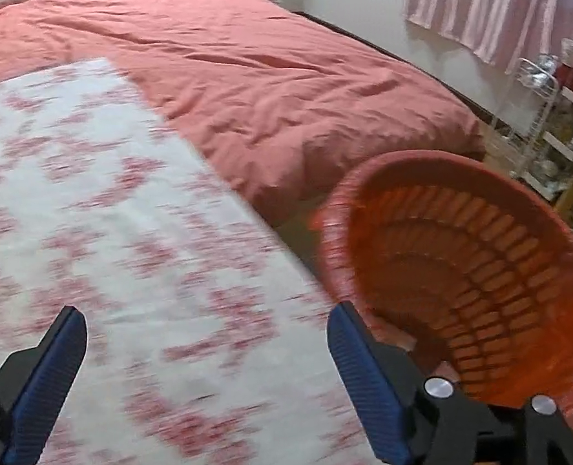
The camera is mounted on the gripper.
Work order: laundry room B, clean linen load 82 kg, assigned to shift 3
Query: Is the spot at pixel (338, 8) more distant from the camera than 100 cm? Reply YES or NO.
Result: YES
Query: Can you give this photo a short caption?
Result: A robot gripper reaches over a floral cloth beside an empty-looking plastic basket.
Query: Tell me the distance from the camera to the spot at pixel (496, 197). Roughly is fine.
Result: around 37 cm
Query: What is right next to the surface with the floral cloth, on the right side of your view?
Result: A reddish-orange plastic basket
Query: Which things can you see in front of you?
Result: I can see a white cloth with a reddish floral pattern, an orange-red basket, wrinkled pink bedding, part of a curtain, a metal rack and my gripper fingers.
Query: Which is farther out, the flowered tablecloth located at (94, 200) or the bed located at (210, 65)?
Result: the bed
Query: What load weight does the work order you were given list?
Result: 82 kg
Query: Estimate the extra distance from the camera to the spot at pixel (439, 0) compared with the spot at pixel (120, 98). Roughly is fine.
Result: around 176 cm
